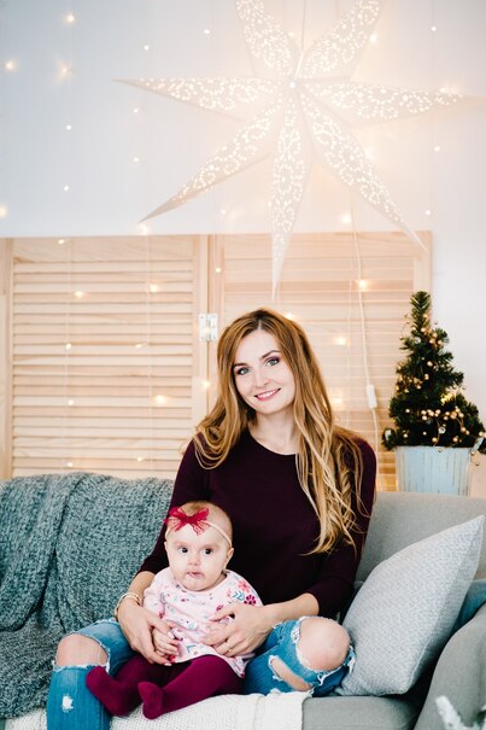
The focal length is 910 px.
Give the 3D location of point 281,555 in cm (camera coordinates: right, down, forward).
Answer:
(9, 43, 206)

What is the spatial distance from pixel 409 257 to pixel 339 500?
5.08ft

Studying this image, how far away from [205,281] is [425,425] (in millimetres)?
1076

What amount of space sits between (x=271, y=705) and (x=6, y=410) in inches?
85.8

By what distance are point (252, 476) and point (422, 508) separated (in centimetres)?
46

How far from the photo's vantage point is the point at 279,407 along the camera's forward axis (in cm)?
220

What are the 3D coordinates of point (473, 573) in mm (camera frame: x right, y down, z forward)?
(463, 419, 1829)

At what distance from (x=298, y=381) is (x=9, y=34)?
2.31 m

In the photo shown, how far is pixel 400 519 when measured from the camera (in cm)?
231

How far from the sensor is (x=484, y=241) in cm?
339

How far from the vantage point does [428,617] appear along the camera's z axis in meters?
1.75

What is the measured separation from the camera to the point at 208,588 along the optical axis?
194 cm

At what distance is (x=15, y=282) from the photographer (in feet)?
11.9

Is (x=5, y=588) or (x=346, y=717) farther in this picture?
(x=5, y=588)

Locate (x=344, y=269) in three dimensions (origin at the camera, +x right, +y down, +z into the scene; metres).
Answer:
(0.38, -0.36, 3.44)

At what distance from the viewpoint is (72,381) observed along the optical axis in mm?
3603

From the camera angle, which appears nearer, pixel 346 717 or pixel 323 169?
pixel 346 717

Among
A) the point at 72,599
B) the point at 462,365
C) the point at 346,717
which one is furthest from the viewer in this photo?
the point at 462,365

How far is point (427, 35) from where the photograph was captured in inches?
136

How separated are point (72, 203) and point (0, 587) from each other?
1.68 meters

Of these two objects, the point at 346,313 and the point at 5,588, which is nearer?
the point at 5,588

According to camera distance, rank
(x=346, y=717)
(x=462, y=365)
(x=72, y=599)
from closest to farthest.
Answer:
(x=346, y=717) → (x=72, y=599) → (x=462, y=365)

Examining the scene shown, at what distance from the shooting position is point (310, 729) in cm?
170
